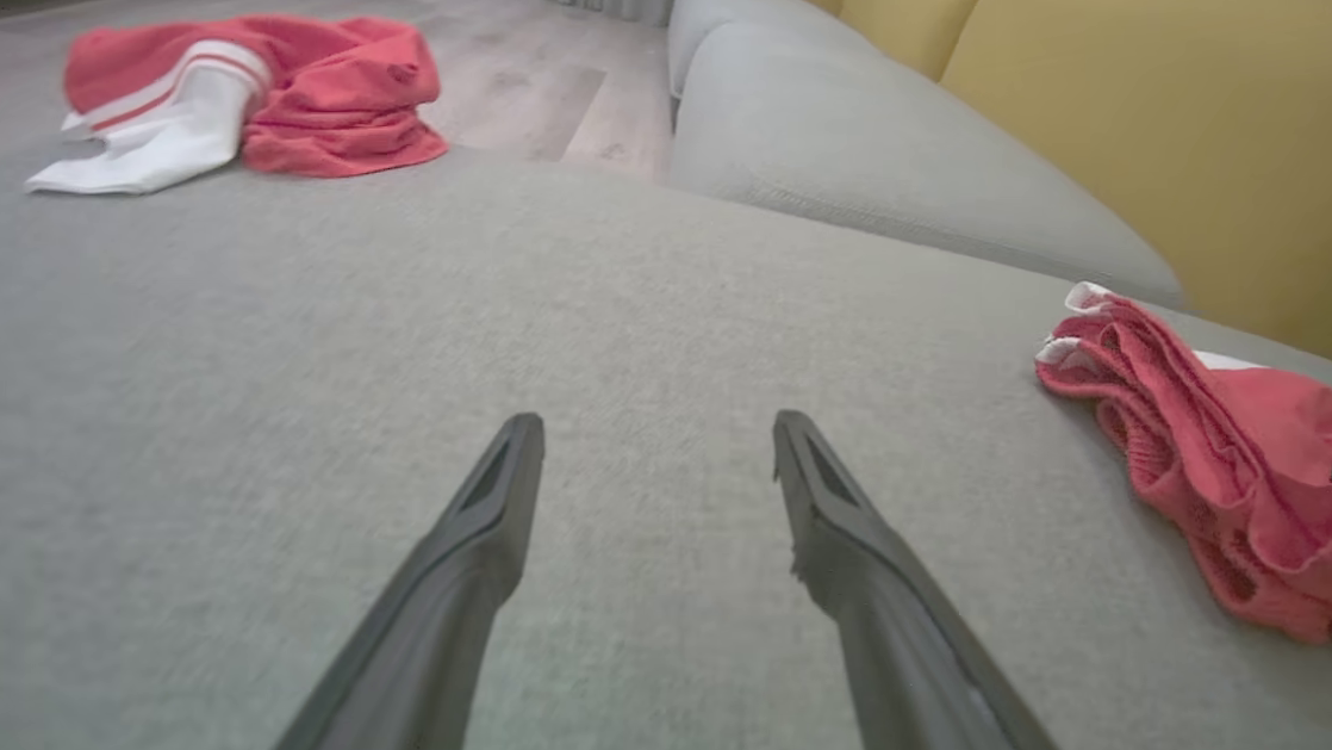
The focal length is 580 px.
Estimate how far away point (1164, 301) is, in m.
0.61
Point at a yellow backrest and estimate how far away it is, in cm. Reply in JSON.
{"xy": [1202, 81], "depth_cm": 72.4}
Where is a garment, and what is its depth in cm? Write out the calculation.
Pixel: (302, 87)
Edge pixels: (71, 115), (439, 84)
Apparent size = sqrt((439 - 71)**2 + (115 - 84)**2) = 369 px
Real size ~ 19.5 cm
Depth = focal length * real size / apparent size = 580 * 19.5 / 369 = 30.7 cm
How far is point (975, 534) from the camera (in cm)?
19.2
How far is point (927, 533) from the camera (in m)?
0.19
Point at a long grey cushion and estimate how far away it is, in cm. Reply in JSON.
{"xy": [217, 365], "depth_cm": 18.4}
